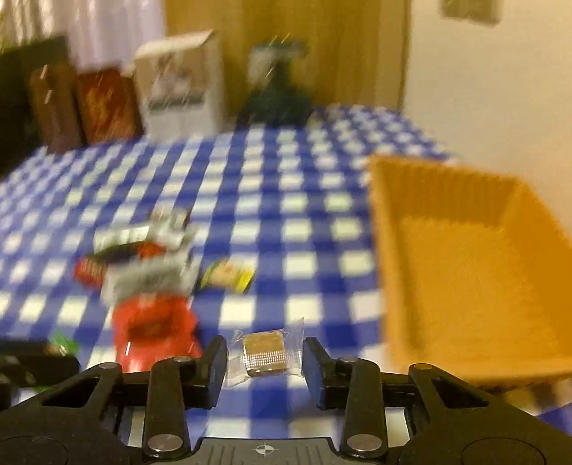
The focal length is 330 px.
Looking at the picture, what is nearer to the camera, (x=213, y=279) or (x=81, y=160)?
(x=213, y=279)

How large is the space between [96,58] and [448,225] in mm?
1621

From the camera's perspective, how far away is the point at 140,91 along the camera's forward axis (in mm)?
535

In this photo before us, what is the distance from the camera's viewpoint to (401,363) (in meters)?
0.162

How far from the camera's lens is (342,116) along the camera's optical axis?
2.251 ft

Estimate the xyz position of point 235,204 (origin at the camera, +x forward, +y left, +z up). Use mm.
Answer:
(414, 61, 35)

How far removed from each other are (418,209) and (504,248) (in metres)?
0.116

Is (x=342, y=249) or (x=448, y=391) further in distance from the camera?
(x=342, y=249)

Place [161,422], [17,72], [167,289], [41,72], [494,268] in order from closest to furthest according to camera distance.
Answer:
[161,422]
[167,289]
[494,268]
[41,72]
[17,72]

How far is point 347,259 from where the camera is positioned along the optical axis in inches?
12.92

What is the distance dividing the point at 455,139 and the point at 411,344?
42.8 cm

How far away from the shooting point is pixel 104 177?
495mm

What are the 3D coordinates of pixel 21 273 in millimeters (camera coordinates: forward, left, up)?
(312, 314, -42)

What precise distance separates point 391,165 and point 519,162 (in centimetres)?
19.5

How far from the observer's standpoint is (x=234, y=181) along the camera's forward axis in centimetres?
46.0

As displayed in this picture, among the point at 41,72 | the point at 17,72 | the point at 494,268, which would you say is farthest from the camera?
the point at 17,72

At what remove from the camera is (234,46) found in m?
0.624

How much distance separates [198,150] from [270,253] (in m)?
0.299

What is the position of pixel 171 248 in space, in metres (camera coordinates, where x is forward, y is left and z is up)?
(0.322, 0.112, -0.015)

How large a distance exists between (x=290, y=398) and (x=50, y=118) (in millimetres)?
682

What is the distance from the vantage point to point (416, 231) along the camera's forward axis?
1.191 feet

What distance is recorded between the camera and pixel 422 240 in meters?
0.349
